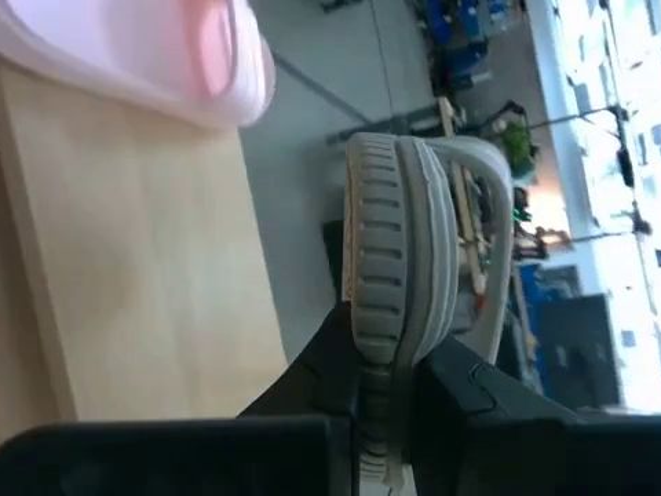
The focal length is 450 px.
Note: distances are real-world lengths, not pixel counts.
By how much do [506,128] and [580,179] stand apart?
2.062 m

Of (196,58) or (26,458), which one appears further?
(196,58)

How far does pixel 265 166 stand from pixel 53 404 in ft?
6.864

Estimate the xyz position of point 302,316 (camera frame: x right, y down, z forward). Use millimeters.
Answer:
(-143, 351, 2327)

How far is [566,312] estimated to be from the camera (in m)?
2.644

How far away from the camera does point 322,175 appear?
9.376ft

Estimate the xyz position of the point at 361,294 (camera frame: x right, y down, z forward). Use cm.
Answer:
(0.6, 0.8, 8.2)

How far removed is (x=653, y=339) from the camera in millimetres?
4003

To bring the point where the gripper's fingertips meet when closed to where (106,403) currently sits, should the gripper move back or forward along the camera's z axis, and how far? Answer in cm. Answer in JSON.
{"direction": "forward", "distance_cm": 11.9}

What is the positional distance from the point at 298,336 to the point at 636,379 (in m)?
3.569

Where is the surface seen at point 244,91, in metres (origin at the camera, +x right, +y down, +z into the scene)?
(-0.060, -0.109, 0.313)

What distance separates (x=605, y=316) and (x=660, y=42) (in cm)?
296.4

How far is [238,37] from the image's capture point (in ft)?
0.972

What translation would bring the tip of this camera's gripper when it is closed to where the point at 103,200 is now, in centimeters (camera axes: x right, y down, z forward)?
(-13.7, -4.4, 13.9)

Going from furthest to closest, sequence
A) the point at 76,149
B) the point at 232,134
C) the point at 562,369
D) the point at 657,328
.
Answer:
the point at 657,328
the point at 562,369
the point at 232,134
the point at 76,149

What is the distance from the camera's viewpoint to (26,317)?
24.2 centimetres

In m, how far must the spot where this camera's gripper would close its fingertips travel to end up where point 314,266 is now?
2.441

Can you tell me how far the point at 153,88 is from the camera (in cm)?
26.2

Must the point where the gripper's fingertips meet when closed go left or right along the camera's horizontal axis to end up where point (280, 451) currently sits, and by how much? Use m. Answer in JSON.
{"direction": "left", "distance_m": 0.018}

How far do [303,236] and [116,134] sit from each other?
2229mm

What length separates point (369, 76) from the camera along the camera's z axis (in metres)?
4.118

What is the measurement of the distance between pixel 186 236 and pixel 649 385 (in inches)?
194.52

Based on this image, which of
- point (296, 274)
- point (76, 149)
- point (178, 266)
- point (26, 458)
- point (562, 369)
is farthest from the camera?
point (562, 369)

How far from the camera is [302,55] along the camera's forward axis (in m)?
2.902

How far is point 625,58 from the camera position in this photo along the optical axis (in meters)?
4.258

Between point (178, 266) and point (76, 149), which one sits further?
point (178, 266)

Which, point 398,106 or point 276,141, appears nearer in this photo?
point 276,141
